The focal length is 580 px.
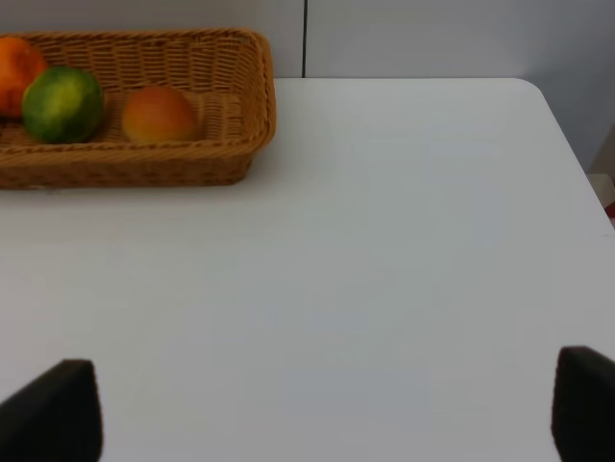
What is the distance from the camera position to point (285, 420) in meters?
0.386

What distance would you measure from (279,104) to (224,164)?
0.491 feet

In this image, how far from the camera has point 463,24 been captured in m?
0.607

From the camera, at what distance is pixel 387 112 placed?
618 millimetres

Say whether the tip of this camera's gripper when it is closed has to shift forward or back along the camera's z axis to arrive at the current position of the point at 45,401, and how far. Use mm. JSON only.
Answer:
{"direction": "back", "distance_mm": 27}

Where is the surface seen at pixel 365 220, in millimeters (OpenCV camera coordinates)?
(53, -13, 510)

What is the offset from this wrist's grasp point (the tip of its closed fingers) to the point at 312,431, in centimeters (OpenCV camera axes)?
(0.0, 9.8, 26.2)

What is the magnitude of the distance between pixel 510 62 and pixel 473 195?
20.1 cm

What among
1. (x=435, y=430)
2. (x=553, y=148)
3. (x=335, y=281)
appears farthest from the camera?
(x=553, y=148)

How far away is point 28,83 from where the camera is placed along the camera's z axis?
0.552 m

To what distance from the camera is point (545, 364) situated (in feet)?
1.364

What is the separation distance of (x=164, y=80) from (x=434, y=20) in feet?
0.945

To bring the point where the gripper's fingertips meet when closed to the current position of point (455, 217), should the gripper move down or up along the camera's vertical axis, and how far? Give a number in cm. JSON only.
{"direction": "up", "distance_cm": 4.7}

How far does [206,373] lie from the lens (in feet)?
1.343

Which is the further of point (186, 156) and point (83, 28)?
point (83, 28)

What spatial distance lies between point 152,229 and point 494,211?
30.1cm

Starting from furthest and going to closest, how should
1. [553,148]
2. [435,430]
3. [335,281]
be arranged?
[553,148], [335,281], [435,430]

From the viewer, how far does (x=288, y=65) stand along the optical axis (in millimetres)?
641

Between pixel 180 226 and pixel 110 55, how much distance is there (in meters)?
0.217

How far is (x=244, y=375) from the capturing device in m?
0.408

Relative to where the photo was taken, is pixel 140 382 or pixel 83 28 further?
pixel 83 28

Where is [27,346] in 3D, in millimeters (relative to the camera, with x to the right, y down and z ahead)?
(-202, 80, 425)

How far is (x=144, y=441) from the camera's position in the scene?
0.377 meters

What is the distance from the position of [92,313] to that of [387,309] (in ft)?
0.740

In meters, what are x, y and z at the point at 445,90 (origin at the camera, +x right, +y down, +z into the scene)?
(0.154, -0.159, 0.644)

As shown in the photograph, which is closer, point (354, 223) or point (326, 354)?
point (326, 354)

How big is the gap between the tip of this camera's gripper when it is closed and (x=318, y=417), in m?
0.283
